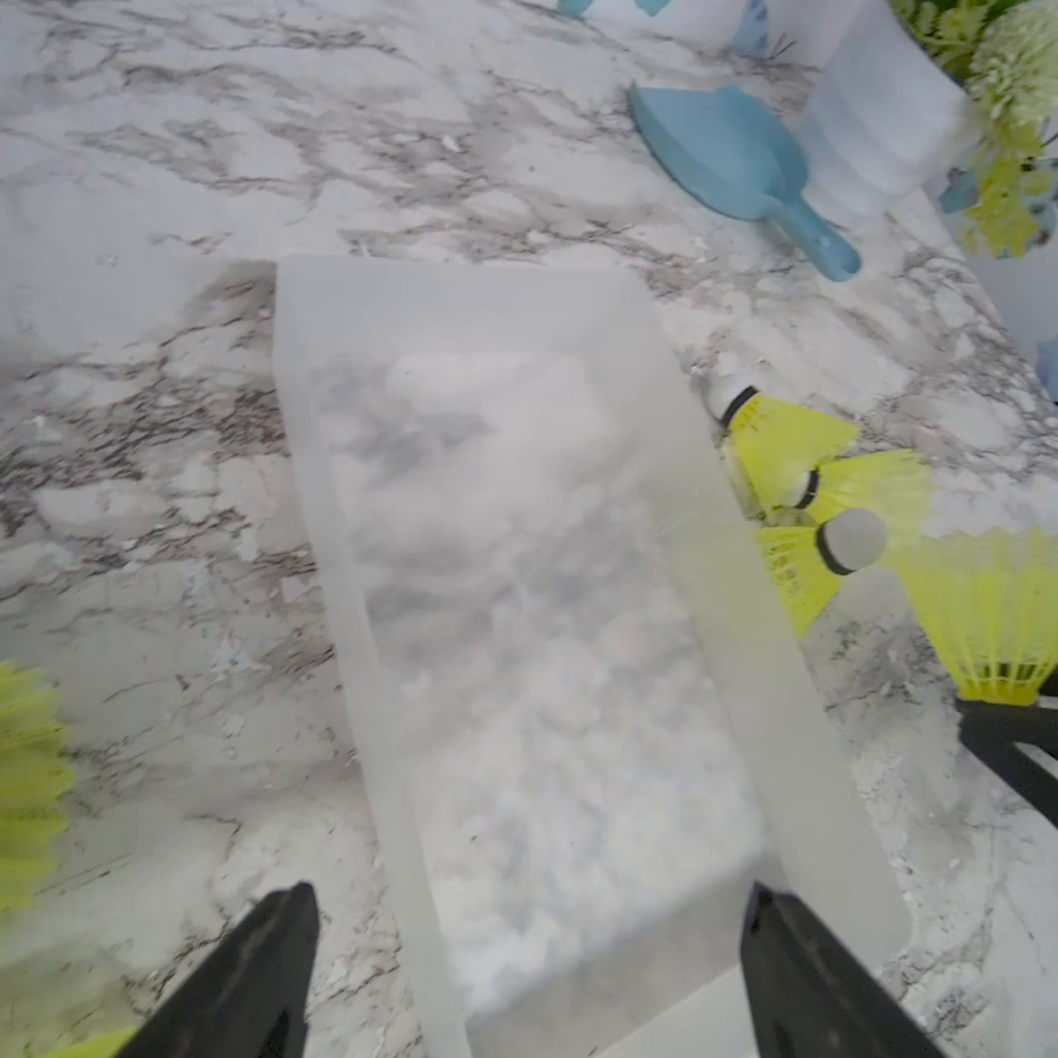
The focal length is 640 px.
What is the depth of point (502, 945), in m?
0.229
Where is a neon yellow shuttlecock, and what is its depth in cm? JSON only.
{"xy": [1006, 594], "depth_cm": 22.0}
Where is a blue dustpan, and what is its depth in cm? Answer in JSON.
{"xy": [716, 135], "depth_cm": 48.5}
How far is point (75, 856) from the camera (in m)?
0.191
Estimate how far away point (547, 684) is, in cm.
27.3
